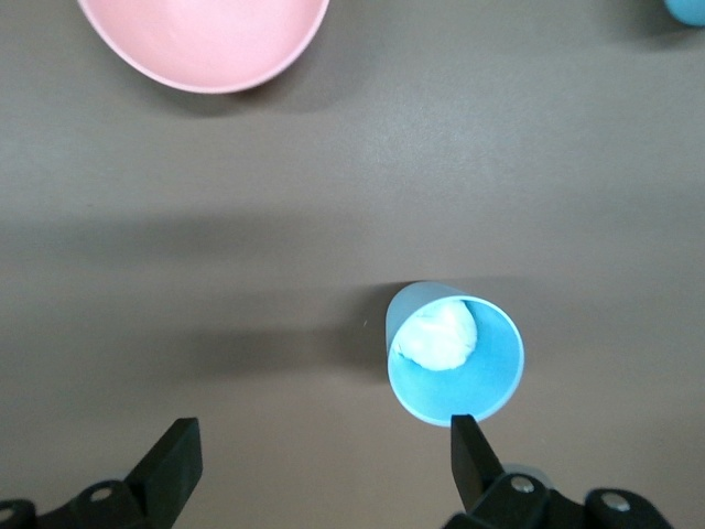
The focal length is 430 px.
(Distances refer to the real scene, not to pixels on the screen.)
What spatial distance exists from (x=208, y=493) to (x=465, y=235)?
0.278m

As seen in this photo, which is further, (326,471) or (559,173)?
(326,471)

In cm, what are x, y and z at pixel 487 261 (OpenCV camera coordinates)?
(9.5, -0.3, 30.7)

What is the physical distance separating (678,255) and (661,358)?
0.082 meters

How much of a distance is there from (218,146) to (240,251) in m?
0.072

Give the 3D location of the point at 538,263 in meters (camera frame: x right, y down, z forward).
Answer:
(0.133, -0.002, 0.310)

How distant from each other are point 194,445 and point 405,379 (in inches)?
6.08

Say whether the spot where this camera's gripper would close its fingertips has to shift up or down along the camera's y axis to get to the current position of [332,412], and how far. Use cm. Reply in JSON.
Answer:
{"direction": "down", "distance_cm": 5.1}

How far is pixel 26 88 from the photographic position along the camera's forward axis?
267 mm

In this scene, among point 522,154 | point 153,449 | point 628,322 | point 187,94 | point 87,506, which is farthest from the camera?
point 628,322

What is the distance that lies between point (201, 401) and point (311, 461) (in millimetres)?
96

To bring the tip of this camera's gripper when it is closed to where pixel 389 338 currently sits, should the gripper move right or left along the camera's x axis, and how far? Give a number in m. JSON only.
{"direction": "right", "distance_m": 0.031}

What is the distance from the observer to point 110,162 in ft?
0.914

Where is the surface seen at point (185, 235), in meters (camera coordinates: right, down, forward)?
(-0.116, -0.021, 0.291)

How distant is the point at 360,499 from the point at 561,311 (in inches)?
8.48

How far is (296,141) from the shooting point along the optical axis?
0.930ft

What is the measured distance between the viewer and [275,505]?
336mm

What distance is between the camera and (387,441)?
0.330 meters

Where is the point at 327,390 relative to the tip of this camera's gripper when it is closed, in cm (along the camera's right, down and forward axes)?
(-1.0, 3.3, 15.5)

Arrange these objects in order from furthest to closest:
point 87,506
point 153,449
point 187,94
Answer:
1. point 187,94
2. point 153,449
3. point 87,506

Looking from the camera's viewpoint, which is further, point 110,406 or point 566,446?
point 566,446

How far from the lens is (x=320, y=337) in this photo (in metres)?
0.311

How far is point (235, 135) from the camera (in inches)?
11.03

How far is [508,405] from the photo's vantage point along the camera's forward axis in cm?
33.0

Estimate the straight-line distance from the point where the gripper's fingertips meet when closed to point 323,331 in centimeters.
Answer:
14.7

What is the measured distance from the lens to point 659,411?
34.0 centimetres

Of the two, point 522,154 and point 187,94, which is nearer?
point 187,94
